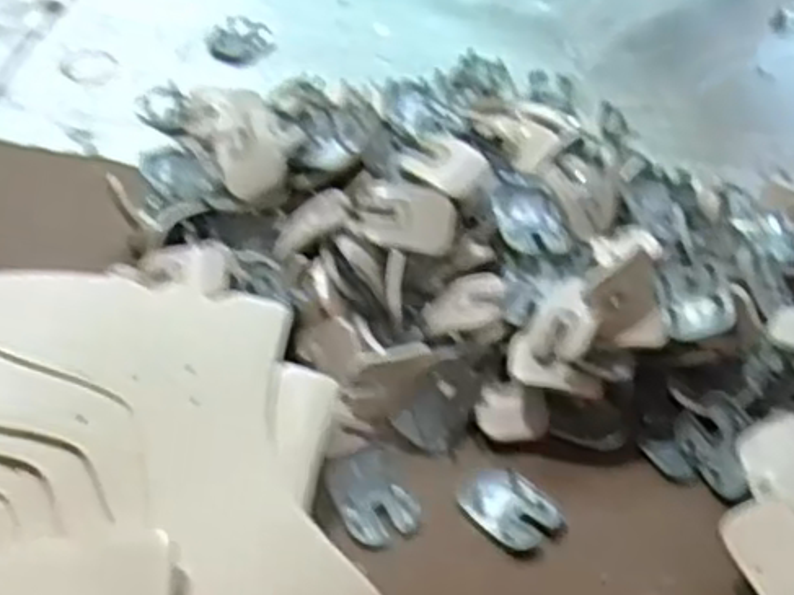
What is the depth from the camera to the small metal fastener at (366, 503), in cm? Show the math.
Opposite edges: (339, 456), (390, 545)
Physical span across the line of sight ≈ 4.2 cm
Span in the image = √((390 - 339)² + (545 - 456)²) = 103 px
Focal length ≈ 1060 px
Distance from the camera = focal length × physical span / span in the image = 1060 × 4.2 / 103 = 43.2 cm
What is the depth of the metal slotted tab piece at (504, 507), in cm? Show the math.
Opposite edges: (474, 475), (544, 545)
Physical span across the line of sight ≈ 4.1 cm
Span in the image = √((544 - 474)² + (545 - 475)²) = 99 px
Distance from the camera = focal length × physical span / span in the image = 1060 × 4.1 / 99 = 43.9 cm
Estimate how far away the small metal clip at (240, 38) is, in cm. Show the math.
Opposite edges: (205, 42), (274, 42)
Physical span across the line of sight ≈ 4.3 cm
Span in the image = 274 - 205 = 69 px
Distance from the camera = focal length × physical span / span in the image = 1060 × 4.3 / 69 = 66.1 cm
